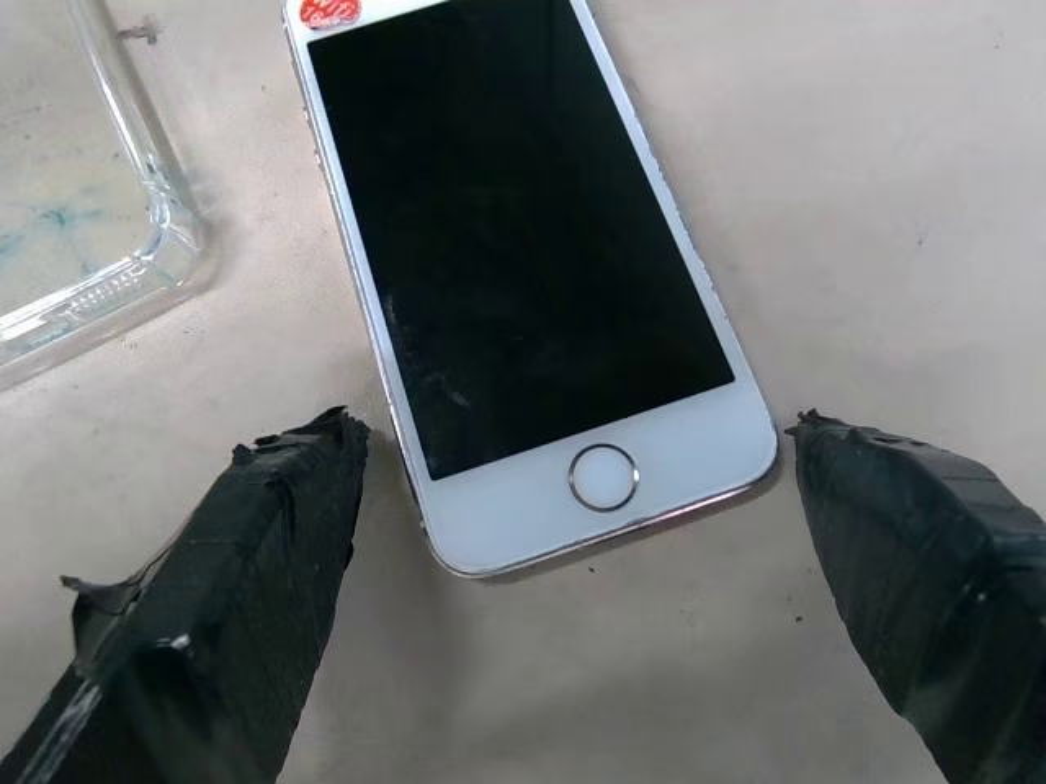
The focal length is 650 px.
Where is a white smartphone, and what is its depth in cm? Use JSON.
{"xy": [576, 400], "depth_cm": 9.9}
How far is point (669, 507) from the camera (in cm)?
9.4
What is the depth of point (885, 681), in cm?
7.5
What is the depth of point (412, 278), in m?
0.107
